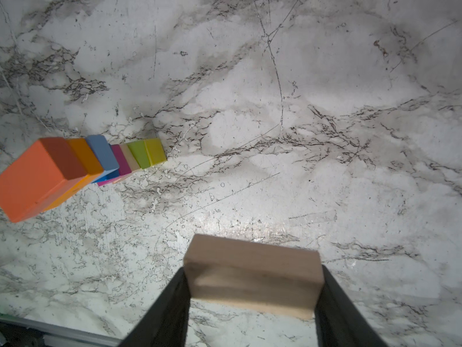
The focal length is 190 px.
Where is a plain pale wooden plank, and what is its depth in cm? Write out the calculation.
Position in the image: (262, 277)
Opposite edges: (184, 266), (322, 286)
Apparent size = sqrt((322 - 184)^2 + (286 - 266)^2) = 139 px
Actual size ≈ 5.8 cm
Distance = focal length * actual size / apparent size = 190 * 5.8 / 139 = 7.9 cm
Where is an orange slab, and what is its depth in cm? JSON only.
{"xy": [43, 174], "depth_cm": 12.4}
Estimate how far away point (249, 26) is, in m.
0.213
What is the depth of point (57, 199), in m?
0.145
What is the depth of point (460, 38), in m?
0.187
